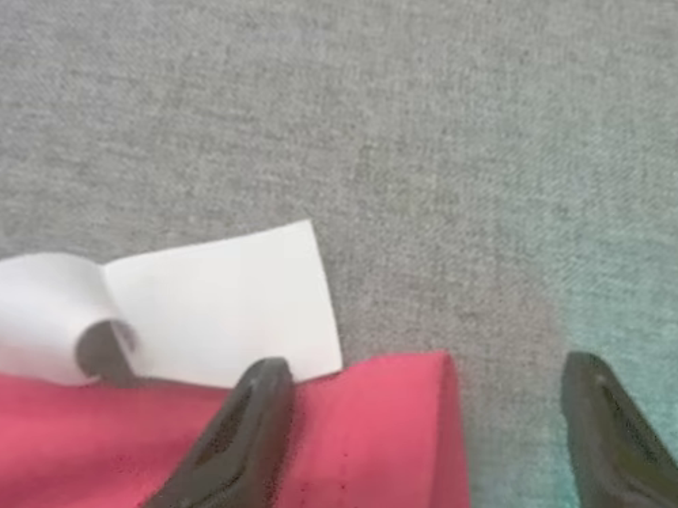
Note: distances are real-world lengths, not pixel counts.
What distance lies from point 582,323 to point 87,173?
0.088m

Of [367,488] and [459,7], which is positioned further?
[459,7]

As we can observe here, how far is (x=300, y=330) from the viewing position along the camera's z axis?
10.8 centimetres

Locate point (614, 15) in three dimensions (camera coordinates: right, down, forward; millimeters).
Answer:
(59, -51, 142)

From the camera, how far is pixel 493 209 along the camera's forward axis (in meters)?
0.119

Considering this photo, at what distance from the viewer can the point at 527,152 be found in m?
0.125

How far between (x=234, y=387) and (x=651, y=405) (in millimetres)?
67

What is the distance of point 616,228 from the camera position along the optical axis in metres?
0.119

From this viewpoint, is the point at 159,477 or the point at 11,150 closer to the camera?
the point at 159,477

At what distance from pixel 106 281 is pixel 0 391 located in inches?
0.87

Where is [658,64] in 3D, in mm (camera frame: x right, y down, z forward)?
(66, -39, 136)

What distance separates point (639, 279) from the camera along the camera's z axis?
0.114m

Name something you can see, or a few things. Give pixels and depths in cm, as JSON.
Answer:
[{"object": "white tag", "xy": [199, 302], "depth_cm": 11.0}]

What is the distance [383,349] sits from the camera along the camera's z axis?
4.23 inches

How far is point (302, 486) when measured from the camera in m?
0.095

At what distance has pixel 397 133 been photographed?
0.126 metres

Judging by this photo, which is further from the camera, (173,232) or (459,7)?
(459,7)

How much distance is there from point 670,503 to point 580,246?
0.180ft
